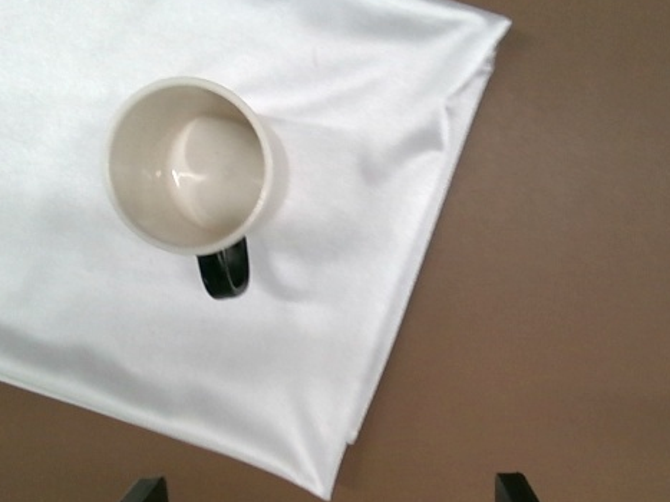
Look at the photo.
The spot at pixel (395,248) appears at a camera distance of 38.4 cm.
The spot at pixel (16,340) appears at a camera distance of 41.0 cm.
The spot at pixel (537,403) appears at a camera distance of 39.1 cm.
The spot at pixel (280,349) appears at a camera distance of 39.6 cm.
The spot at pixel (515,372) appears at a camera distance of 39.1 cm.
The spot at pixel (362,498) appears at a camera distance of 40.7 cm.
